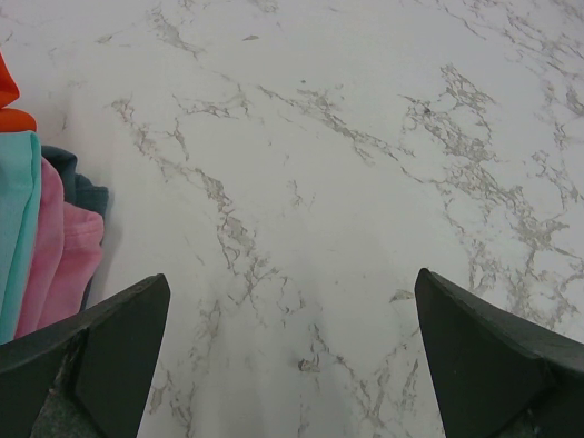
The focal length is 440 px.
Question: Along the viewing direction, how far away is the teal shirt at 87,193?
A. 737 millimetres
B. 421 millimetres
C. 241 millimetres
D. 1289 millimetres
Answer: C

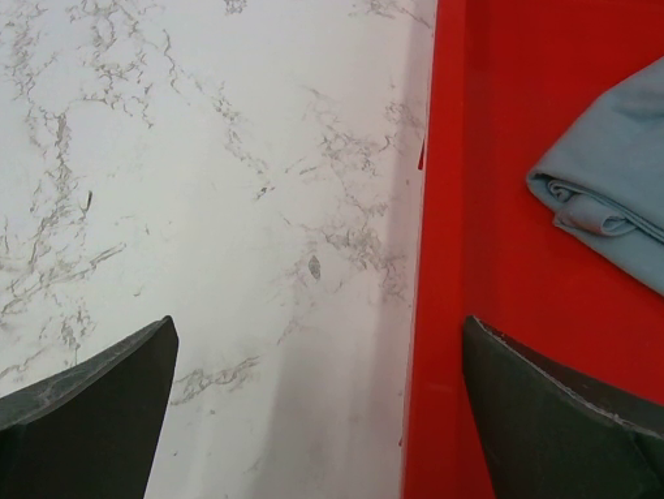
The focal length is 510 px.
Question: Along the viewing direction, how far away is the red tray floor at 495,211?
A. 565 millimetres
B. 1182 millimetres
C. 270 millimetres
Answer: C

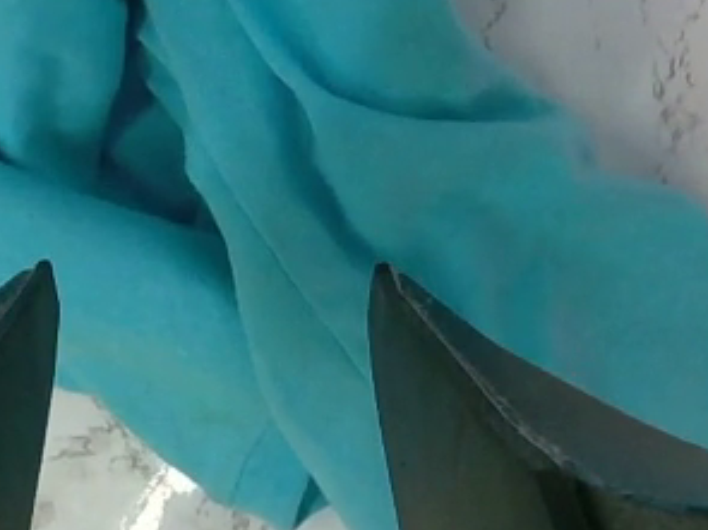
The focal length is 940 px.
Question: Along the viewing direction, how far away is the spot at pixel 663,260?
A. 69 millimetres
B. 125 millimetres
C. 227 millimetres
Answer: C

